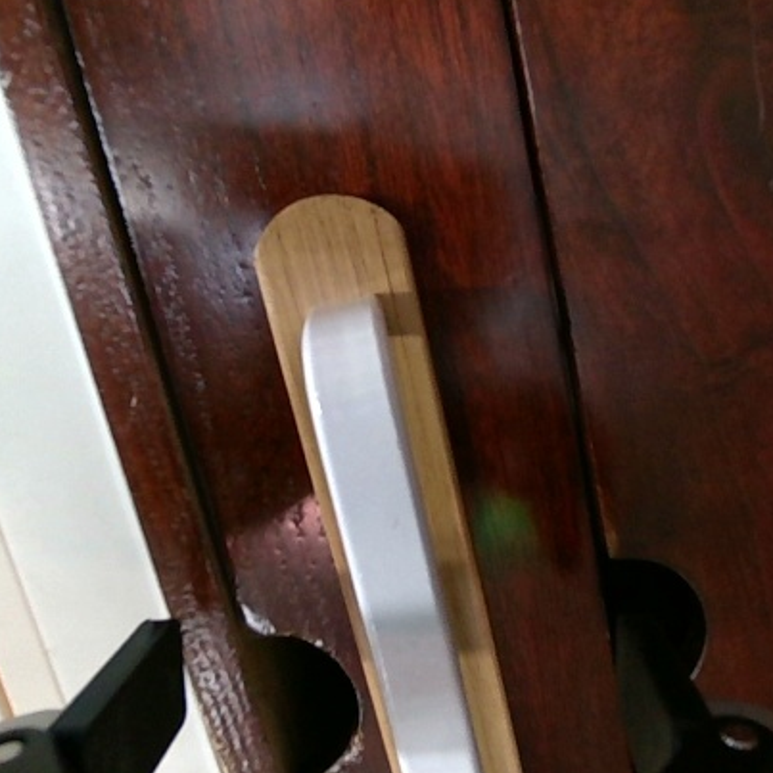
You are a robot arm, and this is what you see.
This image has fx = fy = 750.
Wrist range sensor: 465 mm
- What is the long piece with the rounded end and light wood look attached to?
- It is attached to a dark reddish-brown wooden panel.
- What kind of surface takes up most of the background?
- Most of the background is a glossy, dark reddish-brown wooden surface with grooves between its panels.
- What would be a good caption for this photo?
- A silvery-white handle on a light wood-toned backing plate, mounted on dark reddish-brown wood.
- For the gripper to line up with the white loop handle at (388, 555), what vertical move in the end effector's frame is needed? Answer in a sentence.
- Measured in the wrist cam image, the white loop handle at (388, 555)'s vertical distance from the end effector's aim line is 2.3 cm up.
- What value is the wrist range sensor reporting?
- The wrist range sensor is reporting 465 mm.
